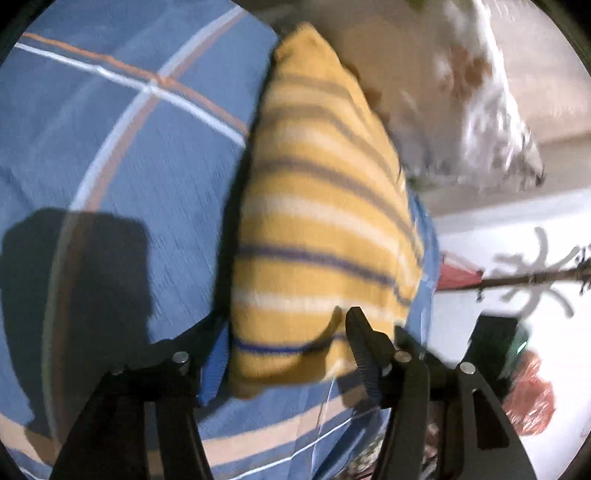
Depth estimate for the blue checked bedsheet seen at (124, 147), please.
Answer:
approximately 7.5 centimetres
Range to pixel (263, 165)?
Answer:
approximately 11.3 centimetres
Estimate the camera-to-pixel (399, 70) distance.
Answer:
approximately 18.9 centimetres
